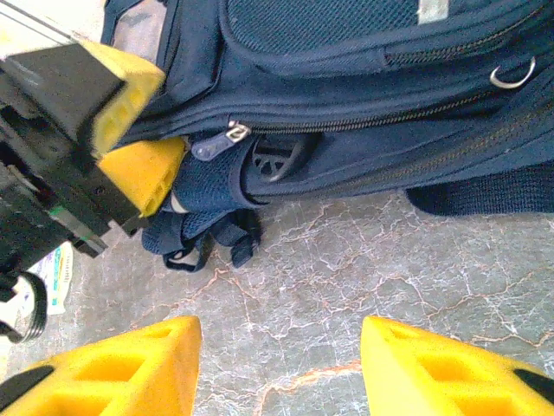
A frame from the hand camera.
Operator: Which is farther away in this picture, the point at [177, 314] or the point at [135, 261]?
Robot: point at [135, 261]
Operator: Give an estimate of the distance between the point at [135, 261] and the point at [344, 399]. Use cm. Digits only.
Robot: 24.9
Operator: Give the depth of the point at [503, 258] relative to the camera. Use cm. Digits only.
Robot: 15.9
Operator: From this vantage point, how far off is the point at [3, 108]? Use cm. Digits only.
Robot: 14.8
